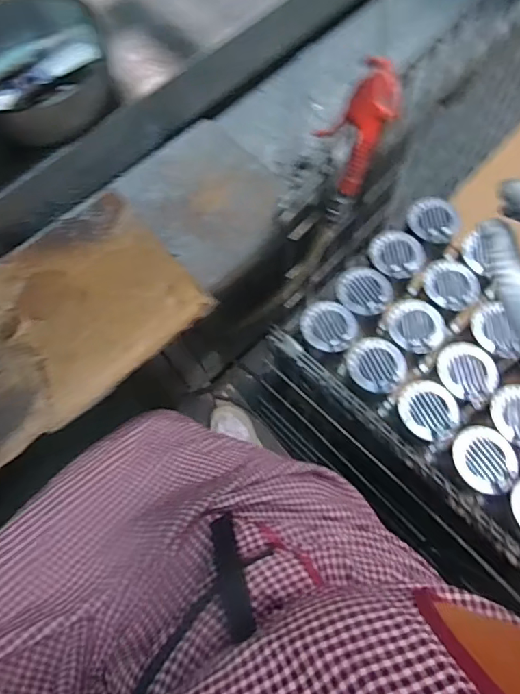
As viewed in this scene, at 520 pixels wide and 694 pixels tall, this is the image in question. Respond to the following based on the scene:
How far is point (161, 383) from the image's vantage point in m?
1.105

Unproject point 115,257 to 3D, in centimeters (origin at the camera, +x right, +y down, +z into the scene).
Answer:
(-15.7, -9.8, 53.8)

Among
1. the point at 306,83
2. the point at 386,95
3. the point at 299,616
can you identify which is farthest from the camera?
the point at 306,83

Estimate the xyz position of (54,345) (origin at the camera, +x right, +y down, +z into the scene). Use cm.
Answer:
(-21.4, -0.2, 52.2)

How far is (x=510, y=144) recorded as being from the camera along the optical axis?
1033mm

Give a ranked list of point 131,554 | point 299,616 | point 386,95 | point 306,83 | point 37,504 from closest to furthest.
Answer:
point 299,616, point 386,95, point 131,554, point 37,504, point 306,83

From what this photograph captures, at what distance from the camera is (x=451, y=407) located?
755mm

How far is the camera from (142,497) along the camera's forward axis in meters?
0.593

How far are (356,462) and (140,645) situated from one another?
0.550 meters

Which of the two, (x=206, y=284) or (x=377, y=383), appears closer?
(x=206, y=284)

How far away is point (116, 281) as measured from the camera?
53.0 cm

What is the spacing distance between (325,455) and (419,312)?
0.378 metres

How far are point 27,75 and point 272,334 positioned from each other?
1.661 ft

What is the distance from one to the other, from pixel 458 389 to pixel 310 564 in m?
0.420

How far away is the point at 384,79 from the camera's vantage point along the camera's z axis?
0.434m

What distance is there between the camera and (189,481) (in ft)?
1.988

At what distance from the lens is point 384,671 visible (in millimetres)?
269

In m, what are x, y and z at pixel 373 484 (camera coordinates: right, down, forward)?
(0.208, 0.251, 0.948)

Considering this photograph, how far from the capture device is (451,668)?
260 mm

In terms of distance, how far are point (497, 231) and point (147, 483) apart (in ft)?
1.518

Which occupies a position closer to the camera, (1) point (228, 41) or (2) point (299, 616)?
(2) point (299, 616)

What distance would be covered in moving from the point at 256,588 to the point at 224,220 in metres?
0.377

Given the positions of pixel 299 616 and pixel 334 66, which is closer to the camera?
pixel 299 616
